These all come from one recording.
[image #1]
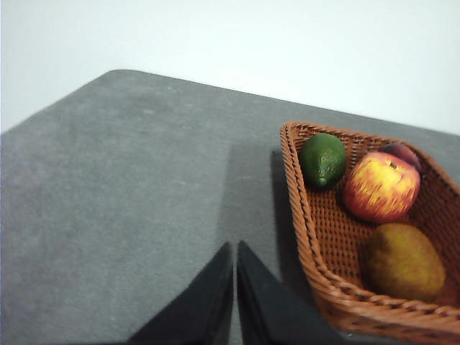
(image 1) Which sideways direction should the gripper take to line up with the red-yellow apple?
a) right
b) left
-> a)
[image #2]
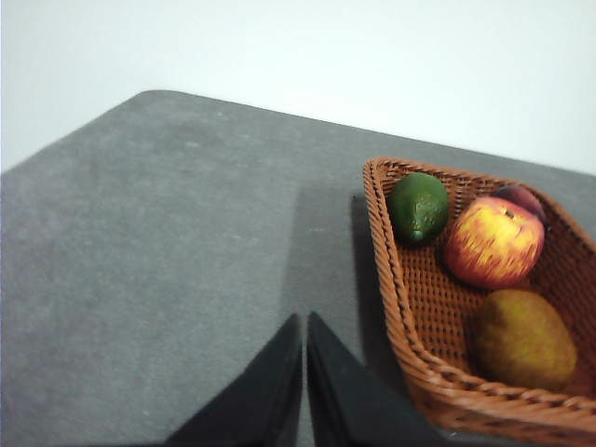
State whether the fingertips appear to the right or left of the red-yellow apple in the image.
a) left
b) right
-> a)
